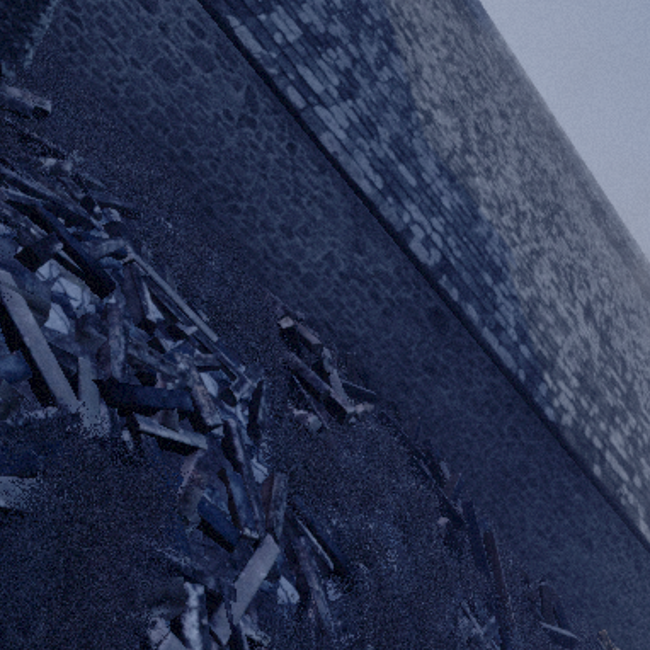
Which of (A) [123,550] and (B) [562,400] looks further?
(B) [562,400]

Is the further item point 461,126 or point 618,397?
point 618,397

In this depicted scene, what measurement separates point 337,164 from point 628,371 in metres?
10.7

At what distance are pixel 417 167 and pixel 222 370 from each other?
6.30 metres

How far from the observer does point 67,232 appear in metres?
5.98

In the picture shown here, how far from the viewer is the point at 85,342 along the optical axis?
533 cm

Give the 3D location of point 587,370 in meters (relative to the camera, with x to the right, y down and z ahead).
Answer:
(6.67, 1.12, 13.25)

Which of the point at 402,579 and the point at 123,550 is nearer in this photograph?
the point at 123,550

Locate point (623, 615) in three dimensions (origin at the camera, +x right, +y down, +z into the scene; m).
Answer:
(7.63, 7.25, 14.07)

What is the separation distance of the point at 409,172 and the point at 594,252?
7975 mm

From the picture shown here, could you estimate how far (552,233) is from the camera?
13.9 m

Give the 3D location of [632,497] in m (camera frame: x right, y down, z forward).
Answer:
(7.54, 4.18, 13.11)

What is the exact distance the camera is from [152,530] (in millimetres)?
4011

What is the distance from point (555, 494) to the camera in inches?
501

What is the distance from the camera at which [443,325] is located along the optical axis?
439 inches

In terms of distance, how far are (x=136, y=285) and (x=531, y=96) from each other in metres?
13.8

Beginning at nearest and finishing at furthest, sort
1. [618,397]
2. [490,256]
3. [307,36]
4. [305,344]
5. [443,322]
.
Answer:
[305,344] < [307,36] < [443,322] < [490,256] < [618,397]

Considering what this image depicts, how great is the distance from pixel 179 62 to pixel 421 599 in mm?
8843

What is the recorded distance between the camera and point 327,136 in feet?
31.7

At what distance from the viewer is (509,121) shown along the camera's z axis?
14.0 m

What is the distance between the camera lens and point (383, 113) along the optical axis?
1076 cm

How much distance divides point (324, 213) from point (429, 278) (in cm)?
243

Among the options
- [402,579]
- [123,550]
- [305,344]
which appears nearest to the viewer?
[123,550]
